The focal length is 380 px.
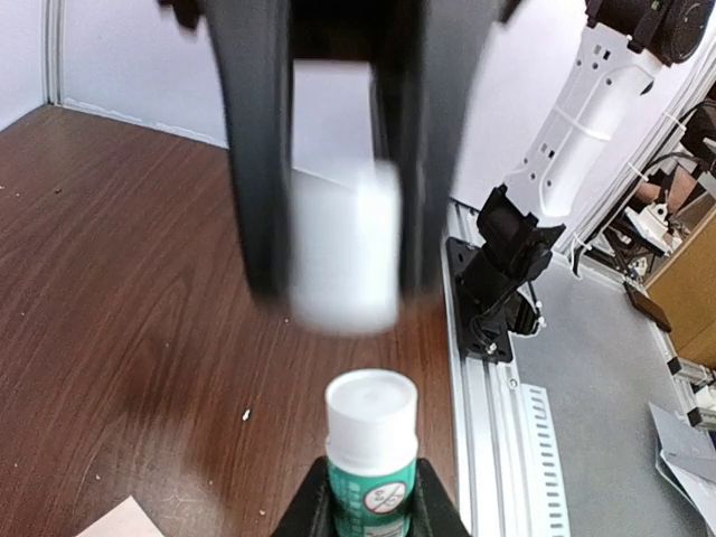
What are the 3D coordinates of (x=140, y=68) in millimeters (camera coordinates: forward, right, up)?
(464, -365, 338)

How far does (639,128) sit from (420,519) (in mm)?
664

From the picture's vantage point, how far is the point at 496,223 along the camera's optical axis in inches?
14.61

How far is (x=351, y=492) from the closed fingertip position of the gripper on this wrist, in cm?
2.6

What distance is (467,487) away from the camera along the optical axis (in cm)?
28.4

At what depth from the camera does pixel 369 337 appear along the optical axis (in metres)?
0.363

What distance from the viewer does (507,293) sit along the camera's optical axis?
16.38 inches

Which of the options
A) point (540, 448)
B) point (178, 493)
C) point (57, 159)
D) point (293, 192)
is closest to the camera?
point (293, 192)

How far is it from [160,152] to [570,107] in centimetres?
49.2

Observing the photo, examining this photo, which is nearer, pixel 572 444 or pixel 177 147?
pixel 572 444

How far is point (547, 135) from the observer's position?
0.297m

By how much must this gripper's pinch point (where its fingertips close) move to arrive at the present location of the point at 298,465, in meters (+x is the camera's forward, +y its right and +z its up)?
(0.161, -0.053, -0.086)

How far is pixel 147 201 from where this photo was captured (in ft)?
1.232

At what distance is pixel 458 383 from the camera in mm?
360

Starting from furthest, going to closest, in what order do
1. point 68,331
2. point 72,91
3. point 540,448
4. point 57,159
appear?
point 72,91, point 57,159, point 540,448, point 68,331

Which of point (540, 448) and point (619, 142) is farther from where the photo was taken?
point (619, 142)

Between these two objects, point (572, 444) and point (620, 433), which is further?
point (620, 433)

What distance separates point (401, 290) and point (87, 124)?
0.616 meters

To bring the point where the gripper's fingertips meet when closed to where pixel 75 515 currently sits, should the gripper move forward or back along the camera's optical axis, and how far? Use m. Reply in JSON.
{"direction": "forward", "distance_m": 0.070}

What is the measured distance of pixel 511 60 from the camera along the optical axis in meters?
0.450

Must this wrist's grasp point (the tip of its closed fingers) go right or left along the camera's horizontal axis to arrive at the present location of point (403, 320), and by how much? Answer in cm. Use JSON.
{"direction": "right", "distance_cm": 3.6}

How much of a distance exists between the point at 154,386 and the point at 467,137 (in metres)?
0.528

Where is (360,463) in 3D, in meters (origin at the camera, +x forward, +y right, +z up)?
(0.066, -0.001, -0.035)

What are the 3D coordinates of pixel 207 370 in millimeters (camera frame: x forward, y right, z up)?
(279, -129, -73)

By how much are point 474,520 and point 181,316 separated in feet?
1.008

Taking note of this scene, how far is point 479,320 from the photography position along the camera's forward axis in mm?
414

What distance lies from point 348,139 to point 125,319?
39.1cm
